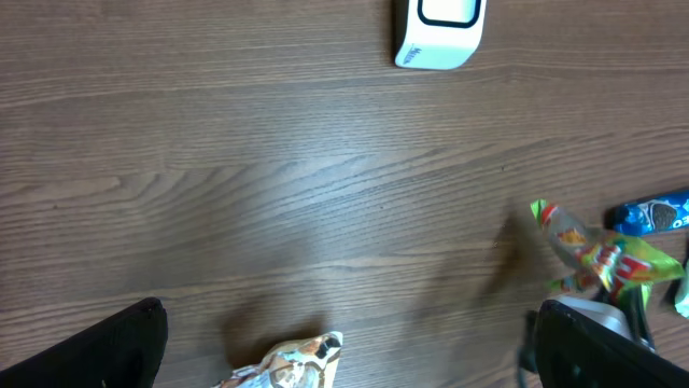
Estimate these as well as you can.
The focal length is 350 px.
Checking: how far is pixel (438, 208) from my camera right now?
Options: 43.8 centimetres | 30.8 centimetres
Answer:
43.8 centimetres
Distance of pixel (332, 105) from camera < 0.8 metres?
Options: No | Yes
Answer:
Yes
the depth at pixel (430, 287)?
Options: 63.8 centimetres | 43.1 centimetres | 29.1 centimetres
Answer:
43.1 centimetres
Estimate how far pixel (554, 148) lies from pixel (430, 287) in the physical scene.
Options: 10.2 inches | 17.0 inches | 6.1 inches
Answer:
10.2 inches
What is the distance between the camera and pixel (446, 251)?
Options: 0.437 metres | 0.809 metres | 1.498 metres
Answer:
0.437 metres
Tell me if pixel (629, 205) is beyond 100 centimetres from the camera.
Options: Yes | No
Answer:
No
